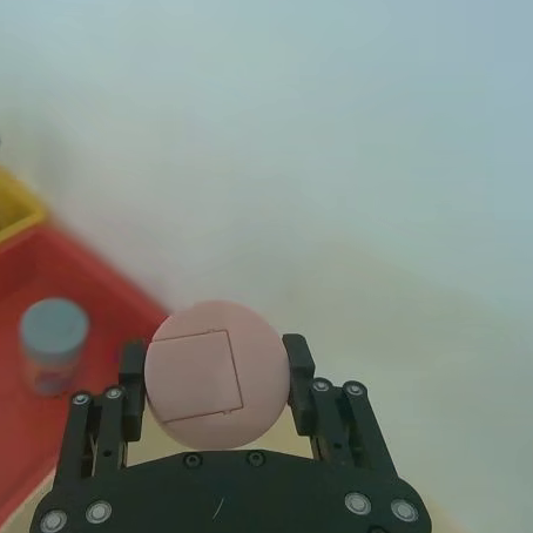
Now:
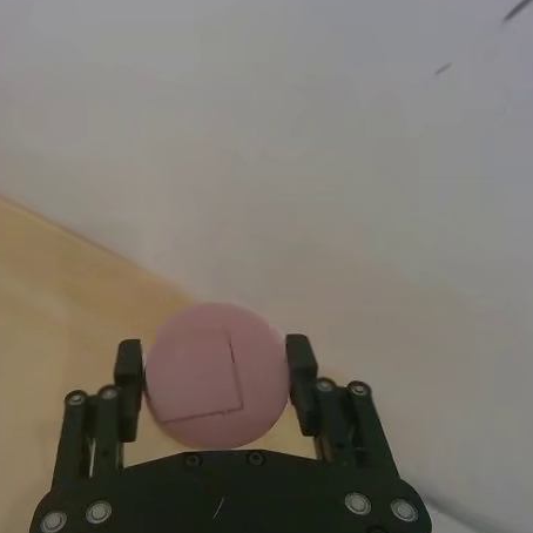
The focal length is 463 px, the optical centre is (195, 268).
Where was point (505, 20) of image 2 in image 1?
out of view
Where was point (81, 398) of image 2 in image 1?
on the gripper
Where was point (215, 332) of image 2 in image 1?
moved
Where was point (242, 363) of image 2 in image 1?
moved
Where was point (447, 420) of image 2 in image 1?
out of view
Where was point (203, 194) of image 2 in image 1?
[434, 412]
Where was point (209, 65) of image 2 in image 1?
[482, 334]
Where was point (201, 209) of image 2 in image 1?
[426, 421]
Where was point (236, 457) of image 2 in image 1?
on the gripper
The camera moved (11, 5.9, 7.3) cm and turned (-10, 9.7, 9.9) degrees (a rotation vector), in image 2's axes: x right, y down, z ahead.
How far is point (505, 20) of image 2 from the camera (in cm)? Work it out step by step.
In image 1: out of view, so can't triangulate
Estimated depth ≈ 15.4 cm
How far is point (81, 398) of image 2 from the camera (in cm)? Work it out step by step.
In image 1: it moves with the camera, so can't triangulate
Estimated depth ≈ 14.5 cm
